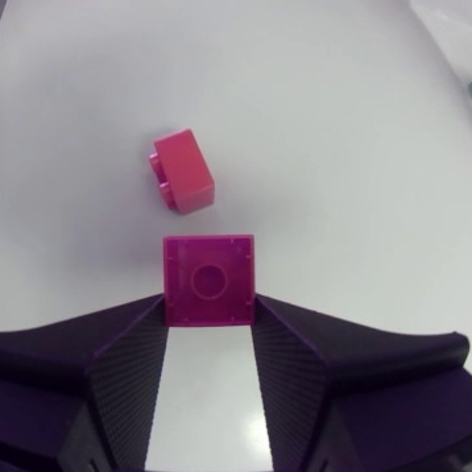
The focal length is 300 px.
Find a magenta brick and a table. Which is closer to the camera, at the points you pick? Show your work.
Magenta brick: at (208, 269), depth ≈ 10.3 cm
Table: at (371, 198), depth ≈ 16.5 cm
Depths: 10.3 < 16.5
Answer: magenta brick
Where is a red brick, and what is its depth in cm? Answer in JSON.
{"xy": [182, 172], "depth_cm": 13.4}
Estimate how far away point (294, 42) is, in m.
0.19
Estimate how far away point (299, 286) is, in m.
0.15
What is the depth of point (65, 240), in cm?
15.7
